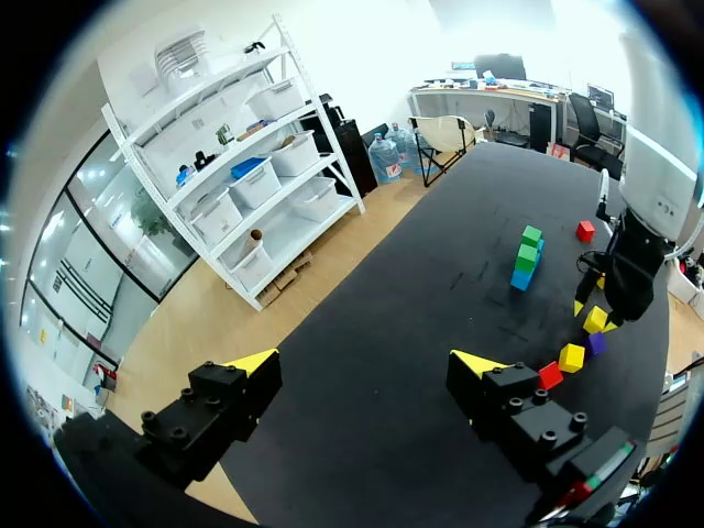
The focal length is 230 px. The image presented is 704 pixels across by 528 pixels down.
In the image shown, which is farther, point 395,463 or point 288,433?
point 288,433

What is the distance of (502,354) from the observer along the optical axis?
0.864 ft

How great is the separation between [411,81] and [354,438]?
3.206 meters

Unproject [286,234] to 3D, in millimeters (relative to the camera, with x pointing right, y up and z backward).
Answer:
(-584, 262, -1701)

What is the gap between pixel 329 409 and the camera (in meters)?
0.290

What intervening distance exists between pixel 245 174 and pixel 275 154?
25.2cm

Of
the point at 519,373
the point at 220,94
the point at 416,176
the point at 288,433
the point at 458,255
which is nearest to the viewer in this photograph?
the point at 519,373

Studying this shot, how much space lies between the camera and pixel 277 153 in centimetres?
123.3

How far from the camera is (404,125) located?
2373mm

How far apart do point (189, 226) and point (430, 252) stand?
1.260 m

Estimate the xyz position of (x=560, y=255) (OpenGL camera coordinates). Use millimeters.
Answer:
(371, 25, -316)

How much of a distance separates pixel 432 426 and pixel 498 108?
3256 millimetres

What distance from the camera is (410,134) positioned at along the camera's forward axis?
1842mm

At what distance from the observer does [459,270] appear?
14.93 inches

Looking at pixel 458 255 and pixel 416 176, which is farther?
pixel 416 176

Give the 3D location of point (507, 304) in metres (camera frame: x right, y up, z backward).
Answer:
(0.226, -0.055, -0.308)

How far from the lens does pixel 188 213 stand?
1.255 metres

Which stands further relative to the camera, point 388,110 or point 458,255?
point 388,110

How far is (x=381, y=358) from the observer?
1.062 ft

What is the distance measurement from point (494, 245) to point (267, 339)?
1.358 m

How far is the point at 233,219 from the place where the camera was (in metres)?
1.177

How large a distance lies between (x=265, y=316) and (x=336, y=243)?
73.6 cm

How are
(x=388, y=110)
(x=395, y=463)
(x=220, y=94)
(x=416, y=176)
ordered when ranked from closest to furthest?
(x=395, y=463), (x=220, y=94), (x=416, y=176), (x=388, y=110)
